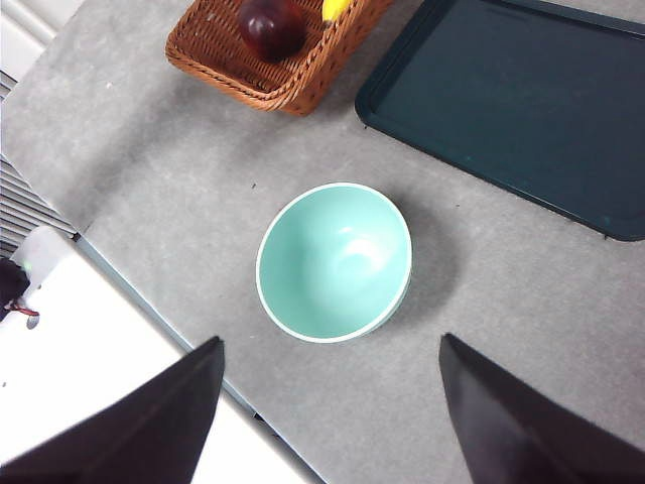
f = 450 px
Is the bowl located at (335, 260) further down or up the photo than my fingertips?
up
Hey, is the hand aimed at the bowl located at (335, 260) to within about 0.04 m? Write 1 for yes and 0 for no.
0
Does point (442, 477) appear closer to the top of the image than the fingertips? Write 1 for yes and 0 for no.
0
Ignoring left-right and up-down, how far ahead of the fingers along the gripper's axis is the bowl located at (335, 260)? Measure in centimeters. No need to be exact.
24 cm
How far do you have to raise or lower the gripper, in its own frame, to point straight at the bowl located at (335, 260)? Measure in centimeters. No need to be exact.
8 cm down
